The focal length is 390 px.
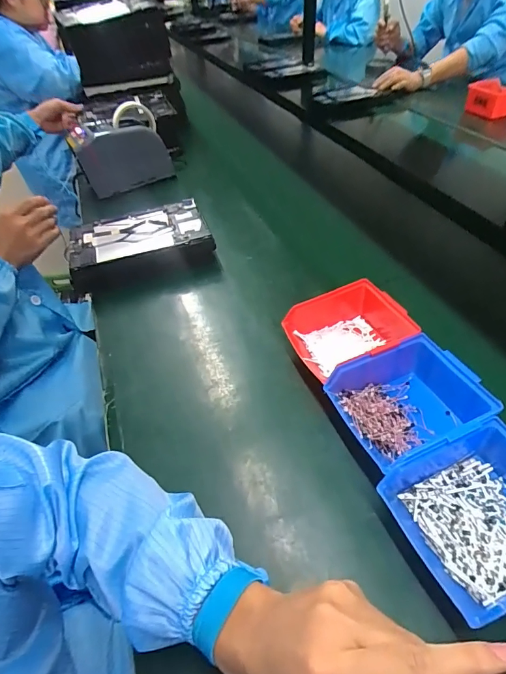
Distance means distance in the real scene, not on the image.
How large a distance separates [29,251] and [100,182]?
40.3 cm

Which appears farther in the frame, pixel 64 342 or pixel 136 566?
pixel 64 342

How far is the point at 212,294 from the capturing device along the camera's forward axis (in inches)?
26.46

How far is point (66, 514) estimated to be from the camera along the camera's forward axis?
32.4 cm

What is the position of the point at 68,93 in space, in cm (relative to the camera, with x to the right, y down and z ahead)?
(-63.7, -84.0, 135.3)

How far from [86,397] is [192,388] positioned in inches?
12.30

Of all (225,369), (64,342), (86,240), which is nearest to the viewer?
(225,369)

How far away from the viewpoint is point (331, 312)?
556mm

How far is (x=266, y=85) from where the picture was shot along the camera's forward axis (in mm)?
1648

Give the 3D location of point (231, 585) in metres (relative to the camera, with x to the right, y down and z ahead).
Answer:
(-0.015, 0.178, 0.281)

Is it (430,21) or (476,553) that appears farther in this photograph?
(430,21)

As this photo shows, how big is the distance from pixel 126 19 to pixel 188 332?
1006 millimetres

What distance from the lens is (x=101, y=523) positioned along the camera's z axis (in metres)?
0.317

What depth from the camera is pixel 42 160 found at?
5.353 feet

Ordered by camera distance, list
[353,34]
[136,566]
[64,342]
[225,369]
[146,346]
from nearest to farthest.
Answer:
[136,566] < [225,369] < [146,346] < [64,342] < [353,34]

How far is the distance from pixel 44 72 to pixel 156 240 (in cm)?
113.1

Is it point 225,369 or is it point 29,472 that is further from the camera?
point 225,369

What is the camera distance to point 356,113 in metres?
1.334

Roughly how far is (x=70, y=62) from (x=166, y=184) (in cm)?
90.3

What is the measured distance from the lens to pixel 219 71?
77.25 inches

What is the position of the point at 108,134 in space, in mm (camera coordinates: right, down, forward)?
(-327, -458, 888)

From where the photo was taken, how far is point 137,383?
54.3 centimetres

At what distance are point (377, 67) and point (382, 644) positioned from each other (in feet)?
6.627
